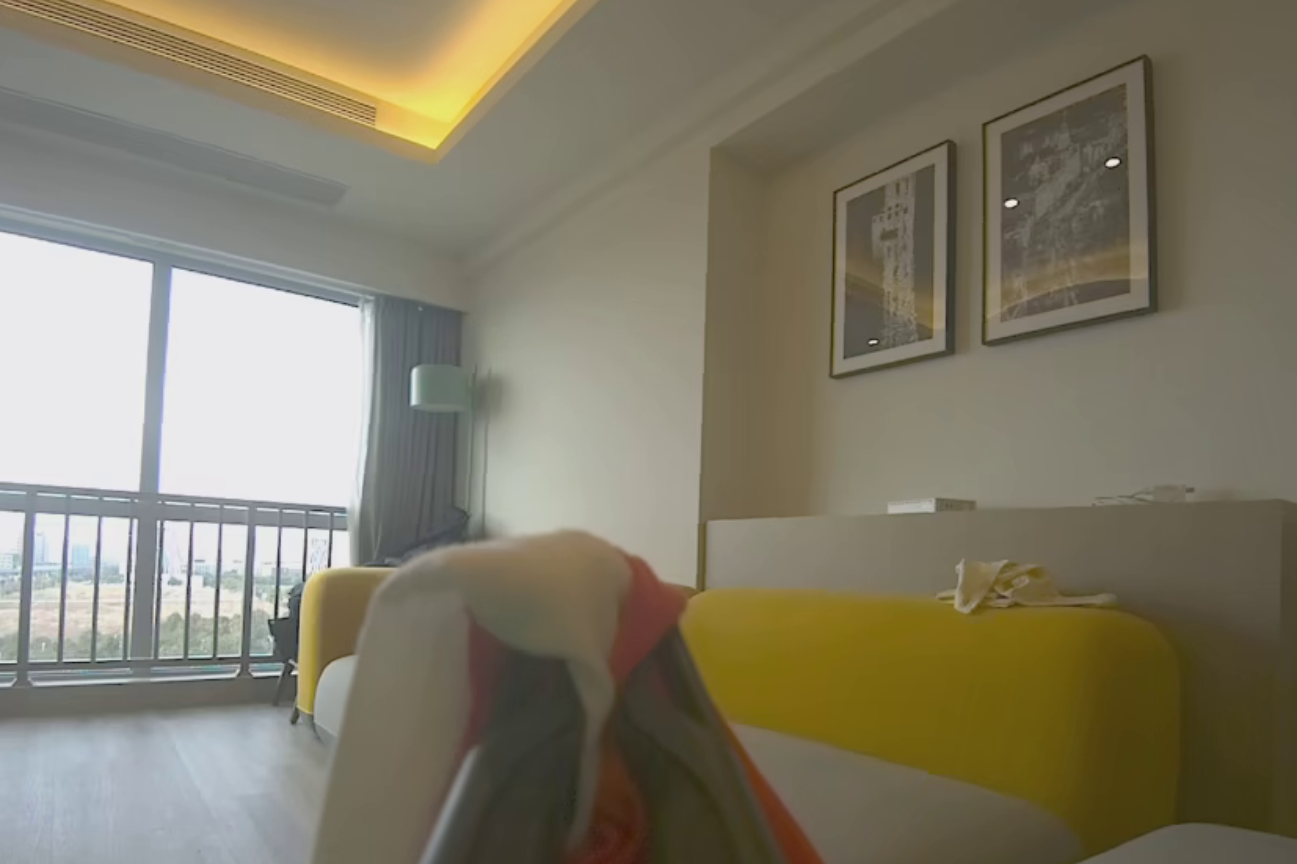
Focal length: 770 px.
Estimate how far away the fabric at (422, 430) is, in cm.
351.2
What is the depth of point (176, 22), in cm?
237.2
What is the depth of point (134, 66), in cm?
235.7
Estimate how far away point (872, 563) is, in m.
1.837
